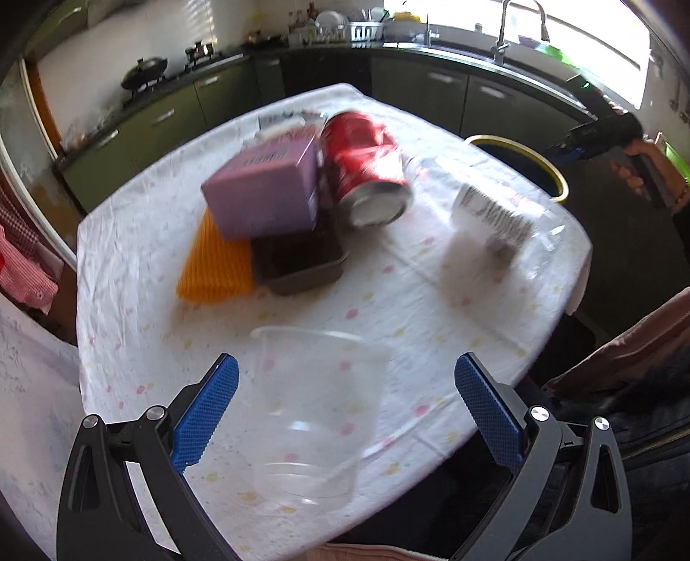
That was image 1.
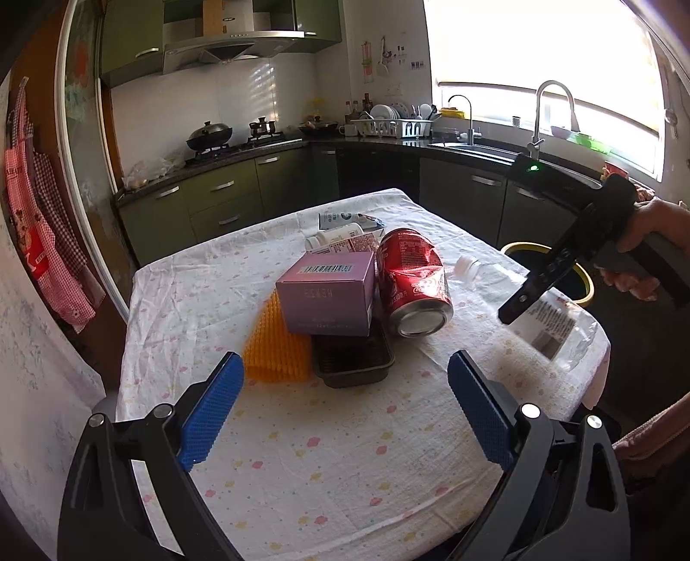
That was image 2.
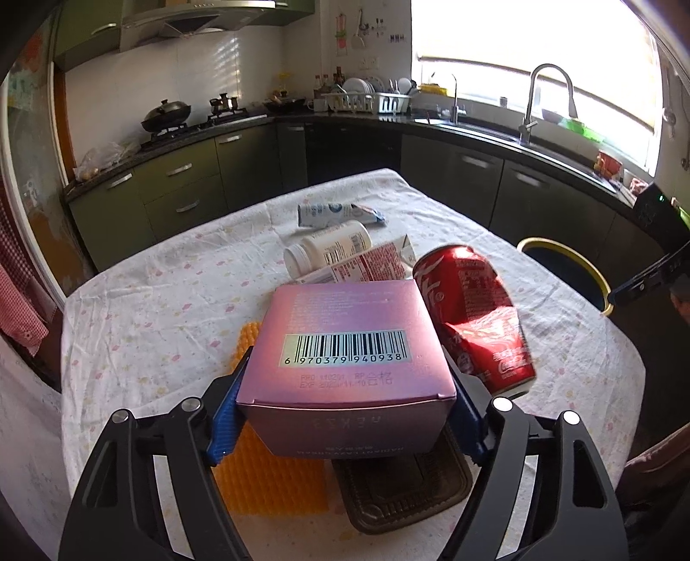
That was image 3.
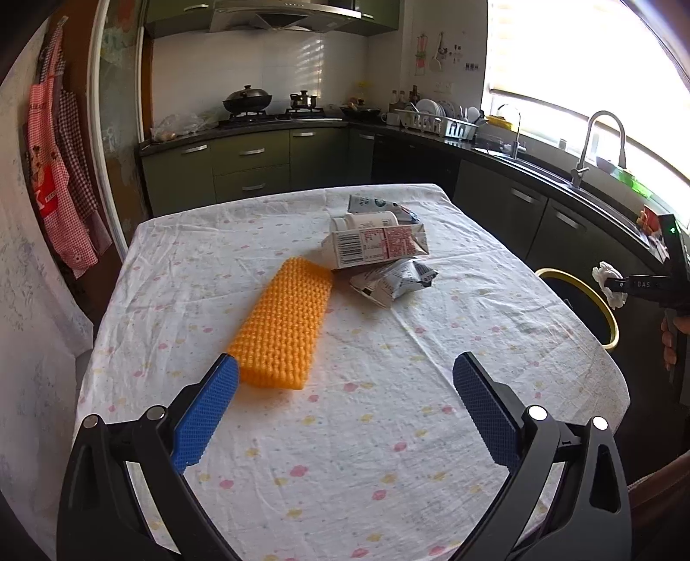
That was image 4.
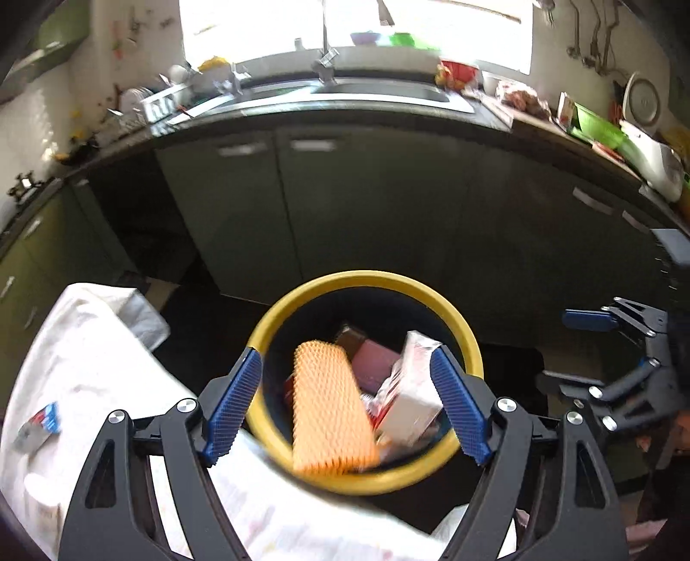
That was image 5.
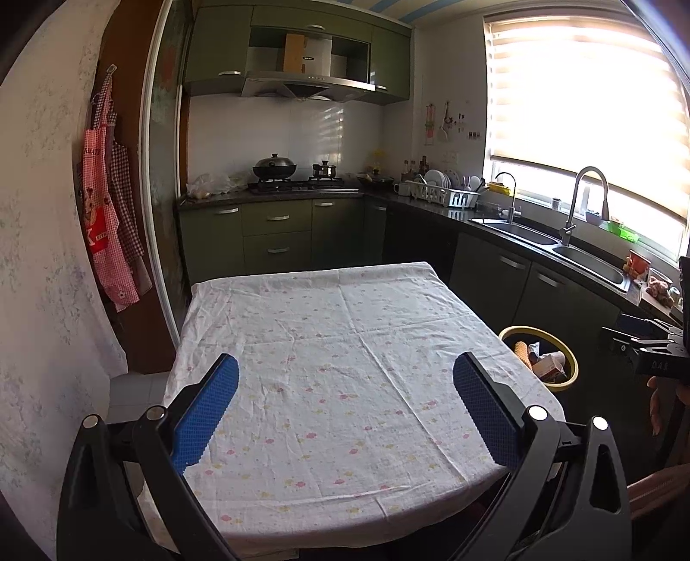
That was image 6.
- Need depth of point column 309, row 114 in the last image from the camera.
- approx. 1.874 m
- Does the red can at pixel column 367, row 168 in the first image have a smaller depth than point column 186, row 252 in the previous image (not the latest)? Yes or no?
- yes
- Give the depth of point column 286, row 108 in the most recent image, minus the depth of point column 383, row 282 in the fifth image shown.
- 1.471 m
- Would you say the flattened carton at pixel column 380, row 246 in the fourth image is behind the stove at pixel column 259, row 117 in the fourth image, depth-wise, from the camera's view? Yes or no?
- no
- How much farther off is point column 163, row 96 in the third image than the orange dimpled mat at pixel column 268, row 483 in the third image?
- approx. 0.993 m
